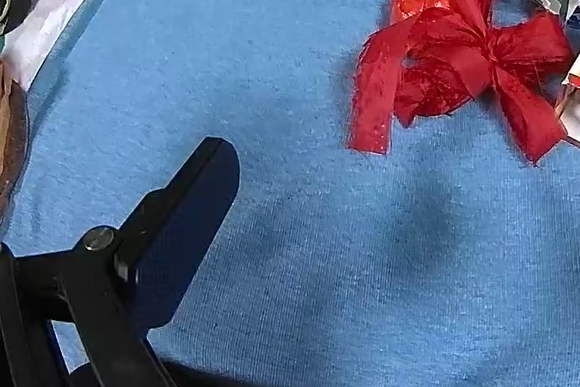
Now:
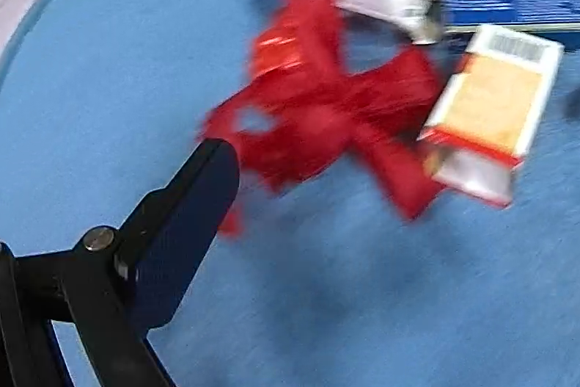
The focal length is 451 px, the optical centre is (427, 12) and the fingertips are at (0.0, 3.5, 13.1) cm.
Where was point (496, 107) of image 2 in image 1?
out of view
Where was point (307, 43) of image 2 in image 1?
out of view
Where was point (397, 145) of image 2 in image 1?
[529, 92]
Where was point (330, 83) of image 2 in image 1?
[476, 30]
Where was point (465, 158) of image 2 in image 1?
out of view
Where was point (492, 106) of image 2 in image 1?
out of view
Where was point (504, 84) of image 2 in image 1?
out of view
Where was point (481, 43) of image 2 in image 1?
out of view
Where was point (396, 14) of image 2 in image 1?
out of view
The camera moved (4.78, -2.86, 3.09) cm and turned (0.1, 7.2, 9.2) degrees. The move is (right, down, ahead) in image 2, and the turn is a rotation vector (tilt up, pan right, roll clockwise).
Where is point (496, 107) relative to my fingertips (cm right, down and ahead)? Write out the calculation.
Same point in image 1: out of view, so can't triangulate
Depth ≈ 20.5 cm
Right of the camera = (x − centre x) × depth ÷ focal length = (496 − 427) × 20.5 ÷ 451 = 3.1 cm
Down from the camera = (y − centre y) × depth ÷ focal length = (107 − 12) × 20.5 ÷ 451 = 4.3 cm
Offset = (right, down, depth) − fingertips = (3.1, 4.3, 20.5) − (0.0, 3.5, 13.1) = (3.1, 0.8, 7.4) cm
Would closing now pinch that exact spot? no
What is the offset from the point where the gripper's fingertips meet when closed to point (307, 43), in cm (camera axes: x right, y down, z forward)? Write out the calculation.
Same point in image 1: out of view, so can't triangulate
Depth ≈ 23.2 cm
Right of the camera ≈ -6.3 cm
Down from the camera ≈ 1.7 cm
Offset = (right, down, depth) − fingertips = (-6.3, 1.7, 23.2) − (0.0, 3.5, 13.1) = (-6.3, -1.8, 10.1) cm
Would closing now pinch that exact spot? no
